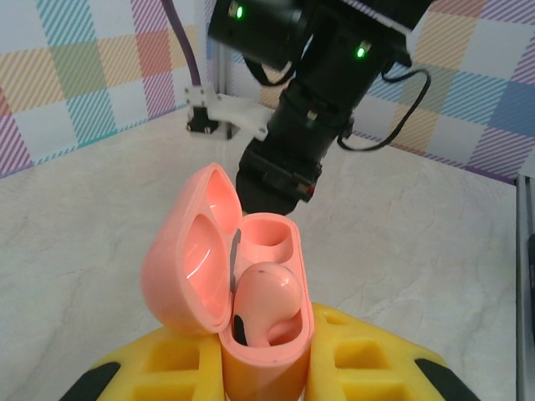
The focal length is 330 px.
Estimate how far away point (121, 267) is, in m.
0.385
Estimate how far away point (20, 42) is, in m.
0.494
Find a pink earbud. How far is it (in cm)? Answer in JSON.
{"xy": [268, 296], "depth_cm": 6.8}
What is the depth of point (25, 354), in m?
0.296
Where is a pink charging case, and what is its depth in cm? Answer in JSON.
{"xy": [201, 261], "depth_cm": 7.4}
